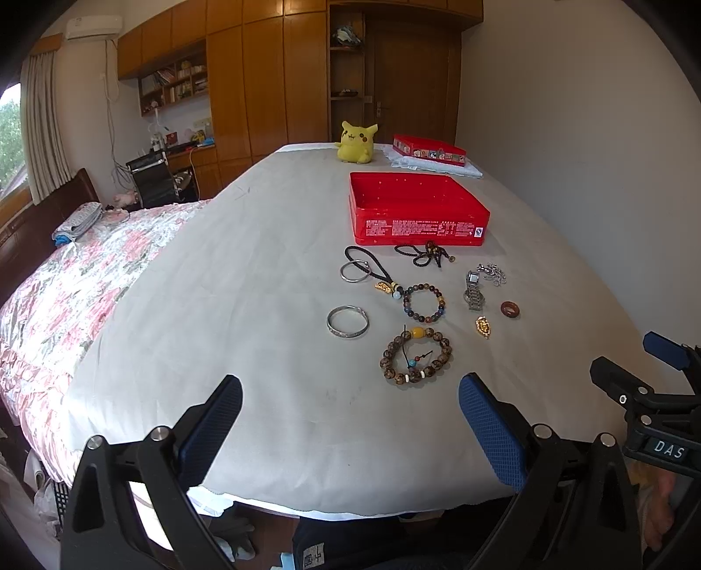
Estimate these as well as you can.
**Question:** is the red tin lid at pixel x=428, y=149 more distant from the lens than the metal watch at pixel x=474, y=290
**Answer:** yes

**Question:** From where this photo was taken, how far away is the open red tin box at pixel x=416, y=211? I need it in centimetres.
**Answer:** ~41.7 cm

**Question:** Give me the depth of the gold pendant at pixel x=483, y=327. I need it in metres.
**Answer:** ~0.311 m

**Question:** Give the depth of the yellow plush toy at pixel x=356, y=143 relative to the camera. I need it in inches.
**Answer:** ~32.5 in

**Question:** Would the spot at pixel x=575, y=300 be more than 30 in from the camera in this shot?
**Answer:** no

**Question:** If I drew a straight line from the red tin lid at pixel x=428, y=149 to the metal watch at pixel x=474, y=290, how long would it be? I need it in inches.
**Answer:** ~29.6 in

